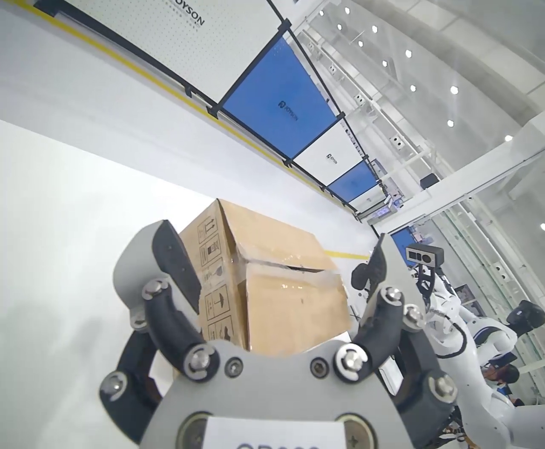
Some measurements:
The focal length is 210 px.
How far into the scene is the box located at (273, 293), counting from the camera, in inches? 11.6 inches
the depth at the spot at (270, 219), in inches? 16.2 inches
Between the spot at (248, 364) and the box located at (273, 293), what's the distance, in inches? 9.5 inches
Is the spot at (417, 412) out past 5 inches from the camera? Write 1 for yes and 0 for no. 0
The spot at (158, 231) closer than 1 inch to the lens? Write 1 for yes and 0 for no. 0
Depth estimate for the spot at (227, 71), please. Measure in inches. 78.2 inches
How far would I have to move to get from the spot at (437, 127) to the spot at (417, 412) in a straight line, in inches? 287.5 inches
